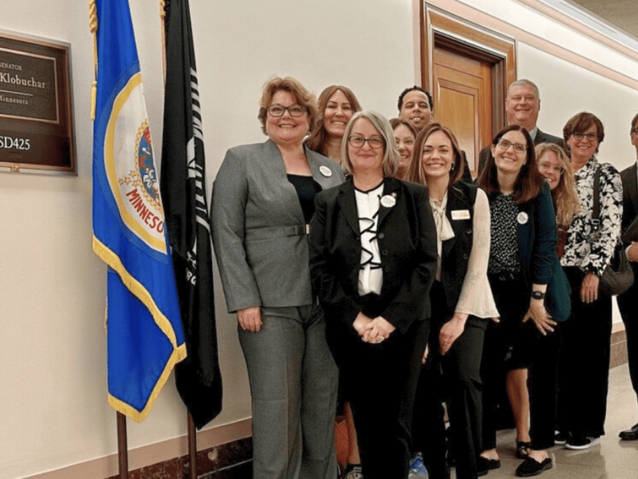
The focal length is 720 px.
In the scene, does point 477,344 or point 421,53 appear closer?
point 477,344

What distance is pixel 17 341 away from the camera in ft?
7.61

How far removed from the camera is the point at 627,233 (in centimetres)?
372

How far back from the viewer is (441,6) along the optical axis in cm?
433

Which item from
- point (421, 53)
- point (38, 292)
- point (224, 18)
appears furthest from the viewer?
point (421, 53)

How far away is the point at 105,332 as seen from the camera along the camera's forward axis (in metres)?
2.58

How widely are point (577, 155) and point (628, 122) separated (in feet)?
11.7

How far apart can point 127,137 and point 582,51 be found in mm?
4688

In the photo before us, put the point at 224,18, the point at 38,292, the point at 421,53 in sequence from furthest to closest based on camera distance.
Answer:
the point at 421,53
the point at 224,18
the point at 38,292

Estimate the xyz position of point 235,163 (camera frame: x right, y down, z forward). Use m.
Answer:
(-0.30, -0.27, 2.62)

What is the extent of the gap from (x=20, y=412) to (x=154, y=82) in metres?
1.30

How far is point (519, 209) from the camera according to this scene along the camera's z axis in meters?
3.09

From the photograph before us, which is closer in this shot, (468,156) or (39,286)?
(39,286)

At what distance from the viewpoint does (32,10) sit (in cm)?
238

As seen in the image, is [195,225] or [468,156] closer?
[195,225]

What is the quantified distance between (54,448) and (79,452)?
0.10 m

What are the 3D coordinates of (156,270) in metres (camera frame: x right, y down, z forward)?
(-0.54, 0.10, 2.41)

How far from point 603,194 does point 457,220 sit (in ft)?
3.63

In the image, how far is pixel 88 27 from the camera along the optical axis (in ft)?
8.38

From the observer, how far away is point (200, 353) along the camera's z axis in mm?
2626

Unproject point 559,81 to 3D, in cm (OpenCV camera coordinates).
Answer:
(187, -122, 561)

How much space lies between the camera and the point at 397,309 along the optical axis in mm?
2359

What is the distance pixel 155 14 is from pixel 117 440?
160 cm
